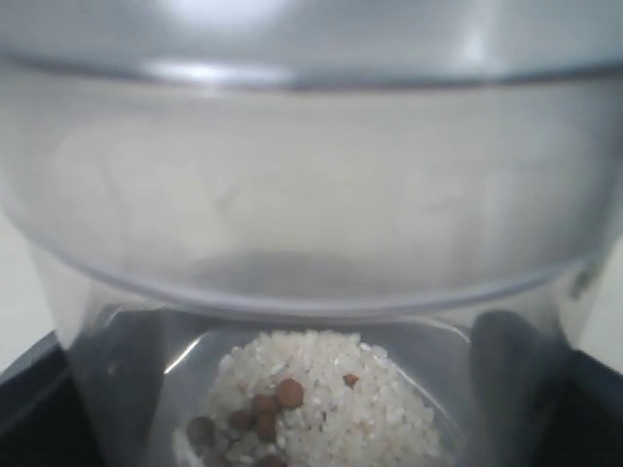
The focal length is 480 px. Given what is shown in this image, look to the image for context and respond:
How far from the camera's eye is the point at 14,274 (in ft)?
0.809
